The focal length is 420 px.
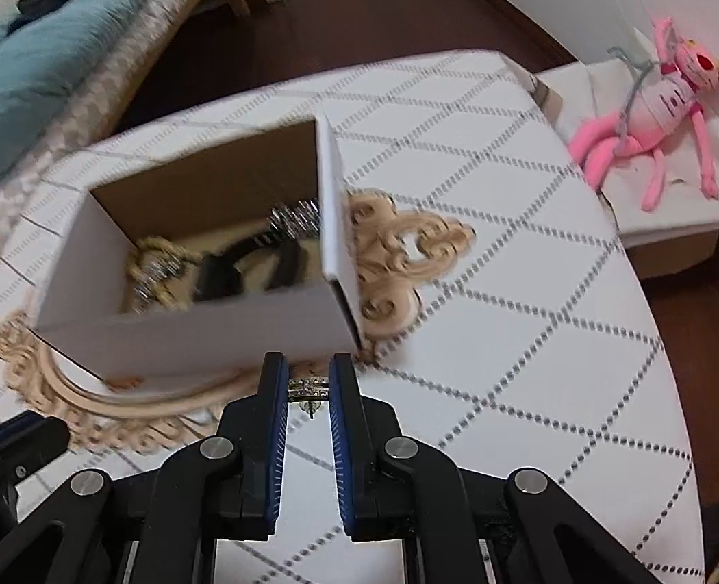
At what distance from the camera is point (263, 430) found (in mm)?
82

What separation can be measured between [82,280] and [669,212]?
0.716 m

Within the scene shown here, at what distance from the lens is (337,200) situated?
0.207 metres

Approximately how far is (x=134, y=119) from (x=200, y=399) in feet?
5.090

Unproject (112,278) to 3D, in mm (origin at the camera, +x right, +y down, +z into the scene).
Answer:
(-176, -7, 267)

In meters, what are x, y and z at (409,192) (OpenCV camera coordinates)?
(0.035, -0.067, 0.281)

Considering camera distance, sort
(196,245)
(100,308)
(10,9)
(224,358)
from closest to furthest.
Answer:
(224,358)
(100,308)
(196,245)
(10,9)

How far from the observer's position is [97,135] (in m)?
0.578

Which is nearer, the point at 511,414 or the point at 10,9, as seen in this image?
the point at 511,414

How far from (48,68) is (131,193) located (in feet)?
1.484

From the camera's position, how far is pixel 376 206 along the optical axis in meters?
0.280

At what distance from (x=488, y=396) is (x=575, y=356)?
0.170 feet

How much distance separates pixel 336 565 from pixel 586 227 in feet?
0.772

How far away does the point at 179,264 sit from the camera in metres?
0.277

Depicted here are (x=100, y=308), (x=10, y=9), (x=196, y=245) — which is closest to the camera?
(x=100, y=308)

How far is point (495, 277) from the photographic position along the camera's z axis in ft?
0.768

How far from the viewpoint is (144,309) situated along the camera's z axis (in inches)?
10.49

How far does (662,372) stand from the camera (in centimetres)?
18.2

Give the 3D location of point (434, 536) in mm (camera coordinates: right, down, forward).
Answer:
(12, 37, 55)

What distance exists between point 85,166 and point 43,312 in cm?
30.0

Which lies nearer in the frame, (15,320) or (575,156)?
(15,320)

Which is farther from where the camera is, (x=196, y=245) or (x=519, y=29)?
(x=519, y=29)

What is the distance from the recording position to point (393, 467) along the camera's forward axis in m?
0.073
